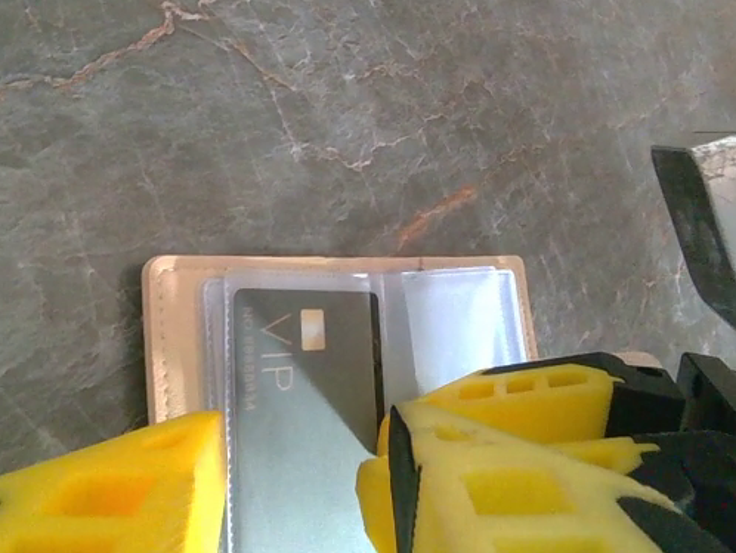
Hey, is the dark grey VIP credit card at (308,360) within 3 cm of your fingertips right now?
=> Nope.
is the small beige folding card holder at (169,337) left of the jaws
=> Yep.
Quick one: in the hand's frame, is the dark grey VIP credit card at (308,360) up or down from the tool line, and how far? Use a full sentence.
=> In the gripper's own frame, the vertical correction needed to align with the dark grey VIP credit card at (308,360) is 3.0 cm down.
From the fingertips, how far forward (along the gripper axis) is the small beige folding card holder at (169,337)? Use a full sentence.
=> Only counting the approach direction, the small beige folding card holder at (169,337) is forward of the fingertip plane by 4.3 cm.
